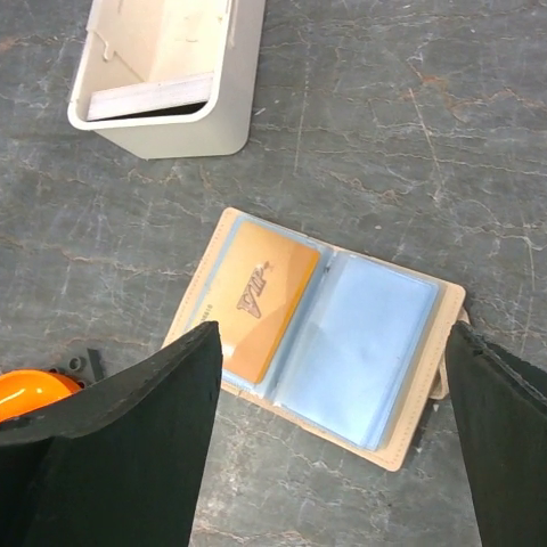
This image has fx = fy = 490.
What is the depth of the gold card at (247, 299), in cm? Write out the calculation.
True span ≈ 5.4 cm
Edges: (211, 282), (289, 319)
Span in the image = √((289 − 211)² + (319 − 282)²) = 86 px
Depth = focal length × true span ÷ span in the image = 490 × 5.4 ÷ 86 = 30.8 cm
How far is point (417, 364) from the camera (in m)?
0.258
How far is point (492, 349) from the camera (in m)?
0.118
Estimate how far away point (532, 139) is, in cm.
29.4
